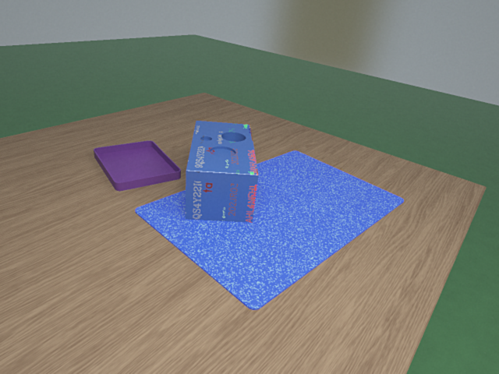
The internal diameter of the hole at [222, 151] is 38 millimetres.
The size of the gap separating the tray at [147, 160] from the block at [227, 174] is 19 millimetres.
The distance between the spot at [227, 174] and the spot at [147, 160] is 238 millimetres.
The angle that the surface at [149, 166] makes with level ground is 0 deg.
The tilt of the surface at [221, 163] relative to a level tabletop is 0 deg.
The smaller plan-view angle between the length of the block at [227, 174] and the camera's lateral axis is 87 deg.
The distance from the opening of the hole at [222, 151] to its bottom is 4 millimetres.
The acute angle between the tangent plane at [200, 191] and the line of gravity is 0 deg.
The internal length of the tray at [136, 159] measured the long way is 136 millimetres.
